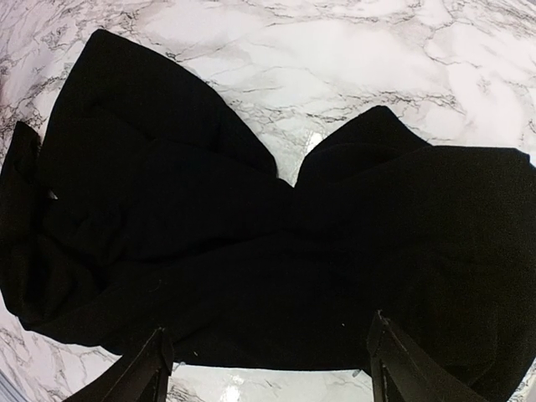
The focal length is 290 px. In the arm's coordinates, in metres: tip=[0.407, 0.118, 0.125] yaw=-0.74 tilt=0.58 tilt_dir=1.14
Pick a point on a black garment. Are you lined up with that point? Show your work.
Black garment: at (173, 229)
Going straight down, the gripper lands at: (289, 291)
Gap right in the picture: about -0.083 m
Gap up in the picture: about 0.041 m
Picture right, in the arm's axes = (cos(yaw), sin(yaw)) = (cos(-0.74), sin(-0.74)) = (0.738, -0.674)
Picture up, in the arm's axes = (-sin(yaw), cos(yaw)) = (0.674, 0.738)
Move = gap right * picture right + gap up * picture up = -0.083 * (0.738, -0.674) + 0.041 * (0.674, 0.738) = (-0.034, 0.086) m
Target = tip + move = (0.407, 0.118) + (-0.034, 0.086) = (0.373, 0.204) m
Length of the move = sqrt((-0.034)^2 + 0.086^2) = 0.092 m
Lined up (within 0.02 m)? 0.092 >= 0.02, so no
